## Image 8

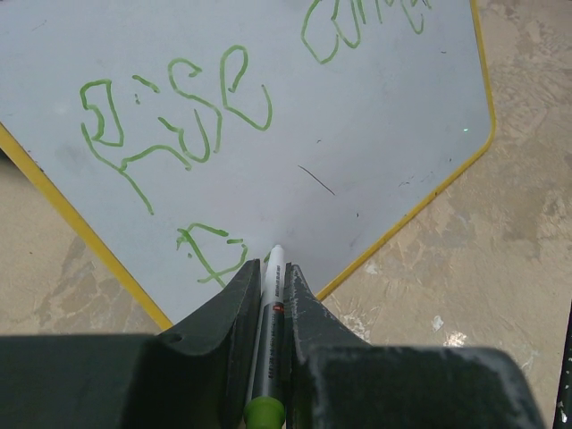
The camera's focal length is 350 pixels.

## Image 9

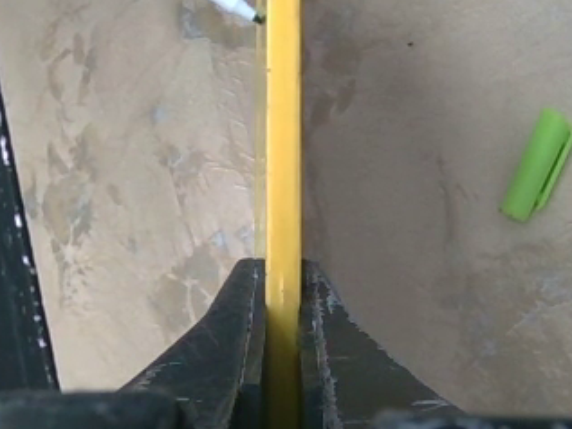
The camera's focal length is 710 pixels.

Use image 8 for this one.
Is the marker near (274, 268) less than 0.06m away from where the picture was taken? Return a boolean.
False
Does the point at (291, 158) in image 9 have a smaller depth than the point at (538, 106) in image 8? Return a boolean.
True
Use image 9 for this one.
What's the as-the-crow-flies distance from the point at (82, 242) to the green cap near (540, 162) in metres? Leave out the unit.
0.241
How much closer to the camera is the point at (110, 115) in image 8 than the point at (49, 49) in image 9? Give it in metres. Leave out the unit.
0.259
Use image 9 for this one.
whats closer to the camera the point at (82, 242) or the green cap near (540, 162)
green cap near (540, 162)
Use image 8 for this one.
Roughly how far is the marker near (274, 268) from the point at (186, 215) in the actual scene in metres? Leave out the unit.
0.055
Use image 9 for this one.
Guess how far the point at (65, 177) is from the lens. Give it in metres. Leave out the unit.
0.393
